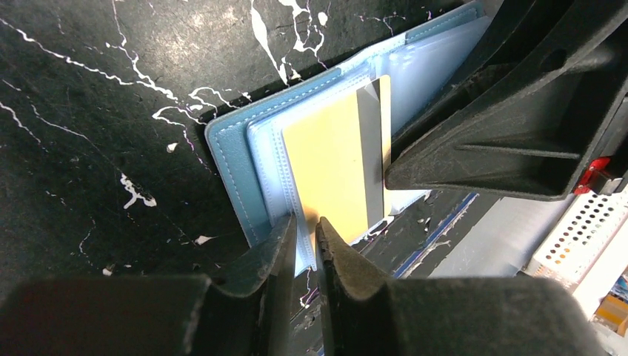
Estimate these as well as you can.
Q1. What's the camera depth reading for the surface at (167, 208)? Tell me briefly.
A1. Approximately 11.5 centimetres.

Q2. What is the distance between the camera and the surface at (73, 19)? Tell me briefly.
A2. Roughly 7.8 centimetres.

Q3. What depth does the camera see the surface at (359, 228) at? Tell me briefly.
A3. Estimated at 17.6 centimetres.

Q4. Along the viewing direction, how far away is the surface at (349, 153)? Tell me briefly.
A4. It's roughly 14.4 centimetres from the lens.

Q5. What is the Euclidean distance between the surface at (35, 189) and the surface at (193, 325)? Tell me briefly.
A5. Estimated: 8.5 centimetres.

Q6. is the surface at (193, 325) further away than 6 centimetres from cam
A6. no

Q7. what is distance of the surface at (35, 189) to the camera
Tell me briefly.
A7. About 8.8 centimetres.

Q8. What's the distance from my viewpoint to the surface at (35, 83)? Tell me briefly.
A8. I'd estimate 7.8 centimetres.

